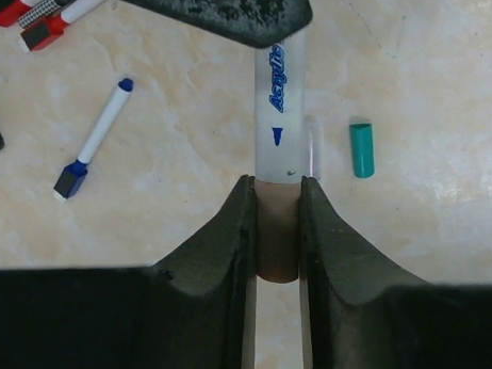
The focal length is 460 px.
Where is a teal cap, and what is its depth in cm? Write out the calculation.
Pixel: (361, 130)
Edges: (360, 124), (365, 177)
Span in pixels = √((365 - 360)² + (177 - 124)²) = 53 px
Actual span ≈ 3.2 cm
Depth = focal length × actual span / span in pixels = 460 × 3.2 / 53 = 27.8 cm
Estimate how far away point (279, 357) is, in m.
0.333
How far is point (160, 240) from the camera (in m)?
0.332
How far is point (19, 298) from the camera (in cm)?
3.3
